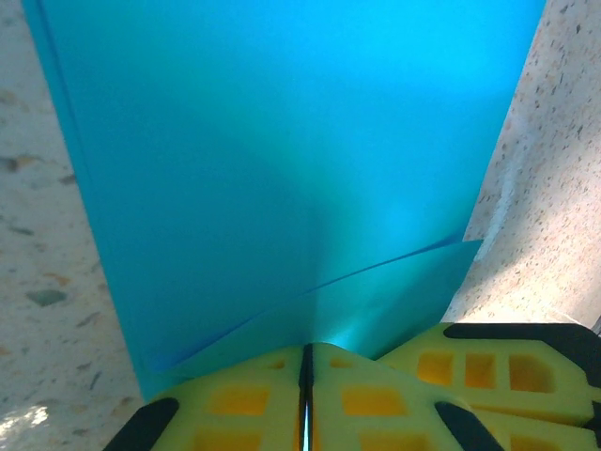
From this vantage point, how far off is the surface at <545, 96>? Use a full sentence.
The surface at <545, 96> lies at roughly 11.0 centimeters from the camera.
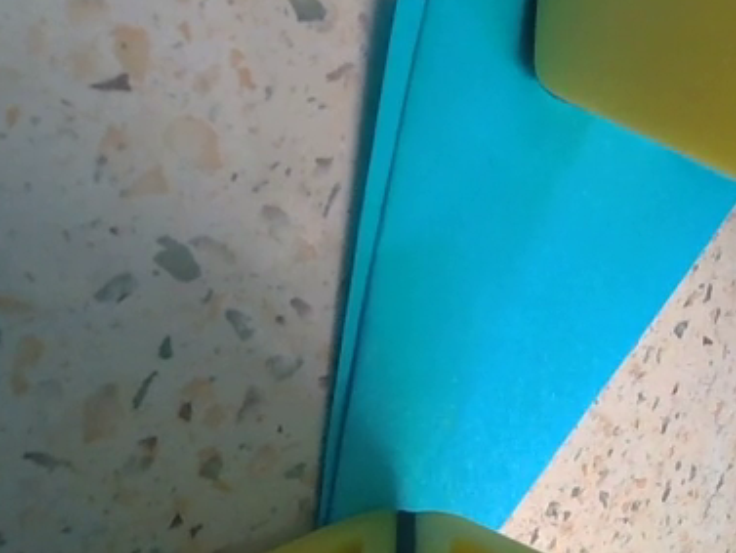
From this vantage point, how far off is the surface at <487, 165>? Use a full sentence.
The surface at <487, 165> lies at roughly 9.1 centimeters from the camera.
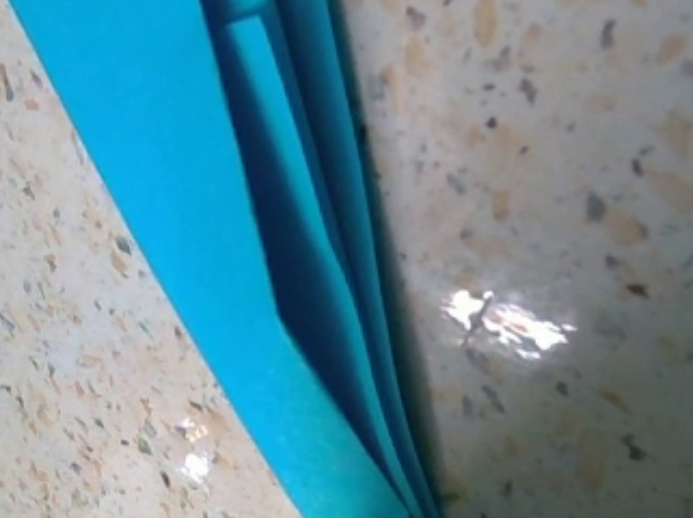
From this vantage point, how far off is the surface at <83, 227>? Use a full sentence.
The surface at <83, 227> lies at roughly 11.1 centimeters from the camera.
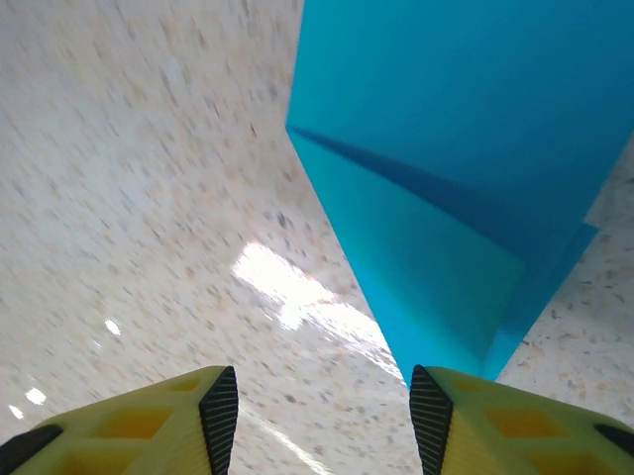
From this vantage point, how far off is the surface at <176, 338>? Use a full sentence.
The surface at <176, 338> lies at roughly 17.9 centimeters from the camera.
